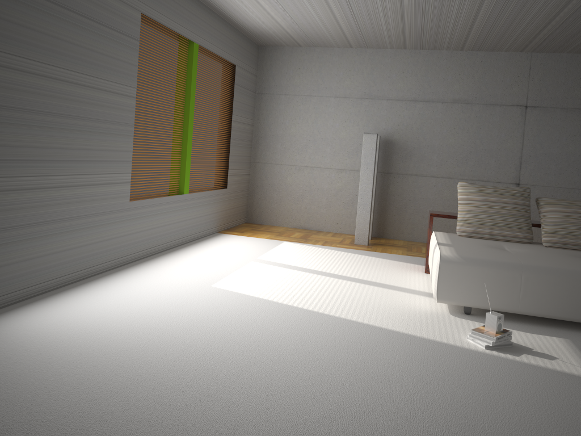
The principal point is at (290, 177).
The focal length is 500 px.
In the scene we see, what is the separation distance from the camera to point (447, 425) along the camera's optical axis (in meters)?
2.49

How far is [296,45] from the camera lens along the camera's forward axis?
28.2 ft

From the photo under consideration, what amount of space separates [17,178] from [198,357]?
1920 millimetres

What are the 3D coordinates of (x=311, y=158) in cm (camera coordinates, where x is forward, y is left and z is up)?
(867, -36, 33)

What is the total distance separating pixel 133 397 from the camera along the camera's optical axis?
99.5 inches

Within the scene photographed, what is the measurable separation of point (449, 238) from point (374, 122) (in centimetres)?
346

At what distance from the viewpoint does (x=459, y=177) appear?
810 centimetres

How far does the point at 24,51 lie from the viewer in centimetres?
365

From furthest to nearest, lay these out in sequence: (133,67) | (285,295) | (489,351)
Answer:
(133,67) → (285,295) → (489,351)

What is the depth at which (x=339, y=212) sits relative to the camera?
859 cm

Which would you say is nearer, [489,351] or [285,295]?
[489,351]

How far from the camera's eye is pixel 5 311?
3596 mm

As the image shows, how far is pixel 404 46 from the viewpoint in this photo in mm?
8029

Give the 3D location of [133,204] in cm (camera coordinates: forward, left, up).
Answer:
(526, 165, -28)

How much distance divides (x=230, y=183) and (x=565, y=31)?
5.18m

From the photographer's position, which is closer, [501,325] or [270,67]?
[501,325]

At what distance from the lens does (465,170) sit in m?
8.08

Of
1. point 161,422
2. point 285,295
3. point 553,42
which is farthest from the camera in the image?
point 553,42

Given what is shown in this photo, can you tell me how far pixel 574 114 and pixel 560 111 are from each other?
0.65 feet

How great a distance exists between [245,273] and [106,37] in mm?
2671

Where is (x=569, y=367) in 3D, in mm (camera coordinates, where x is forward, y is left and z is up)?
(3368, -1873, -1274)

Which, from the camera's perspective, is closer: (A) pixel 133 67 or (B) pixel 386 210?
(A) pixel 133 67

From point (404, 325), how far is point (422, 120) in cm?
489
